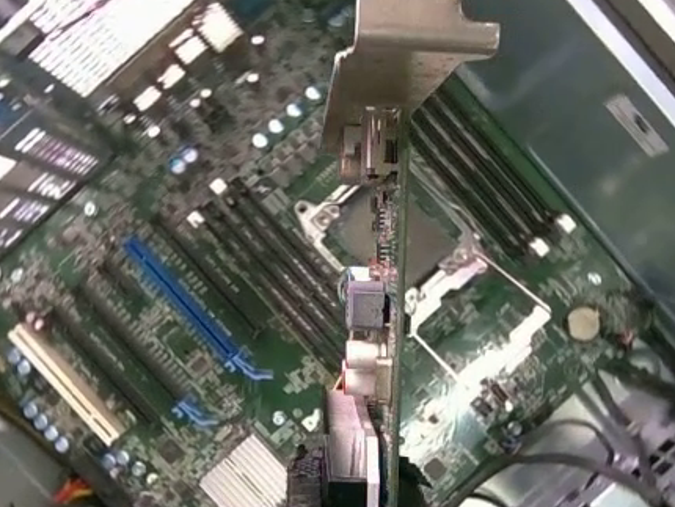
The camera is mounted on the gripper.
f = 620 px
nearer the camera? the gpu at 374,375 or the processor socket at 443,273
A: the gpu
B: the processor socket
A
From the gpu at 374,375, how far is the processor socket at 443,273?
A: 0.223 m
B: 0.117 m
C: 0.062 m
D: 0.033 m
A
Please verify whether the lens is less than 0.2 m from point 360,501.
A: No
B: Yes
B
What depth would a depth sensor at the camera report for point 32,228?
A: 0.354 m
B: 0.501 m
A
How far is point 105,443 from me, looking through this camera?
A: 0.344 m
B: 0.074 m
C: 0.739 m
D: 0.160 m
A
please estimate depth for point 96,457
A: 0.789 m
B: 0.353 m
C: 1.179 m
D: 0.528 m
B
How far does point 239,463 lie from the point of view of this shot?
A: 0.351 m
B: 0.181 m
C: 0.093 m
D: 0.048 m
A
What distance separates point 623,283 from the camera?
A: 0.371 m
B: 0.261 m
A
